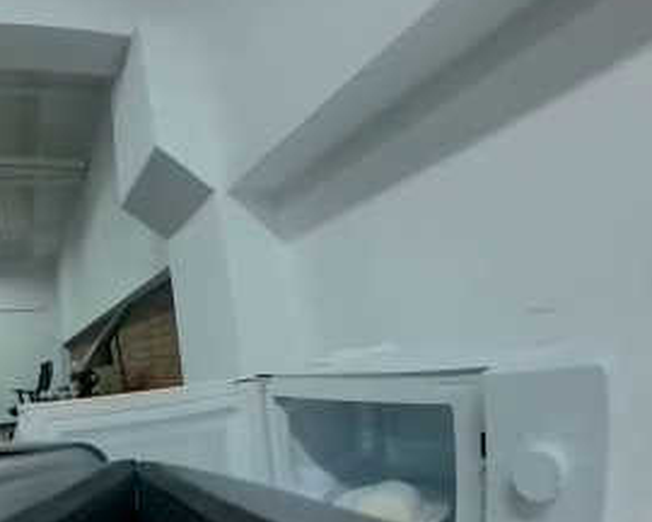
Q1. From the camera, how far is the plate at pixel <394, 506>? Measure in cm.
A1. 43.4 centimetres.

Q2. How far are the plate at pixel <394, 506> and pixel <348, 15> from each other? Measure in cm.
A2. 76.4 centimetres.

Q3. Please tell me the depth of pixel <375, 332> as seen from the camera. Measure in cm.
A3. 83.8 centimetres.

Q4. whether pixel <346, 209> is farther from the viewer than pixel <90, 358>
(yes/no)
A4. No.

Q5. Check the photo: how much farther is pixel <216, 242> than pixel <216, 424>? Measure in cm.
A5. 47.9 centimetres.

